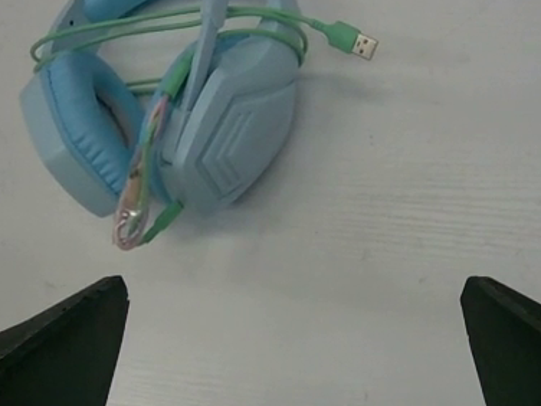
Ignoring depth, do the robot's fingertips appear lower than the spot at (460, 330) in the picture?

No.

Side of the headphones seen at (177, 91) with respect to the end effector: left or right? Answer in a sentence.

Relative to my fingers, the headphones seen at (177, 91) are on my left.

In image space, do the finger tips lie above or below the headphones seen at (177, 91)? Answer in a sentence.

The finger tips appear below the headphones seen at (177, 91) in the image.

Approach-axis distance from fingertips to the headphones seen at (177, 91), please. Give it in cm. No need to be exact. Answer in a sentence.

Moving straight along its axis, the tool tip reaches the level of the headphones seen at (177, 91) after 16 cm.

